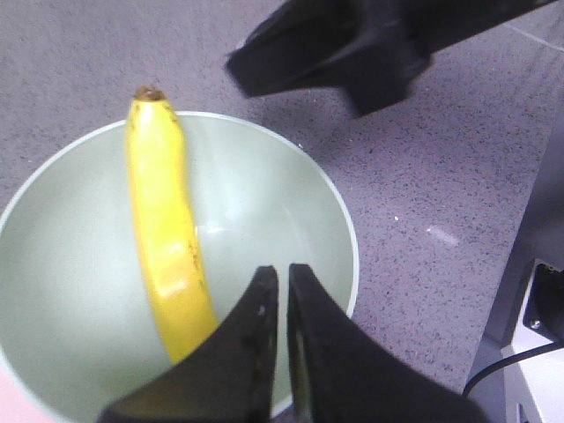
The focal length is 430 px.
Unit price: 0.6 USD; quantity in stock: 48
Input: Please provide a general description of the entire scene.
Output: A pale green bowl holding a yellow banana rests on a grey, speckled surface. Dark gripper parts extend into view from the top and bottom of the image. A thin black cable is visible near the right edge.
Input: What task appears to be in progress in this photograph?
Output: A gripper appears to be either placing a banana in a bowl or preparing to pick it up.
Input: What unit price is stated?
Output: The stated unit price is 0.6 USD.
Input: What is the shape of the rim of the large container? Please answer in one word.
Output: Round
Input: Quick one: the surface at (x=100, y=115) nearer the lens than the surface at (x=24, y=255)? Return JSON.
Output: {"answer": false}
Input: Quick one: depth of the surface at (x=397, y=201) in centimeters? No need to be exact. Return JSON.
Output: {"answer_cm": 39}
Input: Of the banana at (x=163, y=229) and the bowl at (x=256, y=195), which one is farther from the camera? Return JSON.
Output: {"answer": "bowl"}
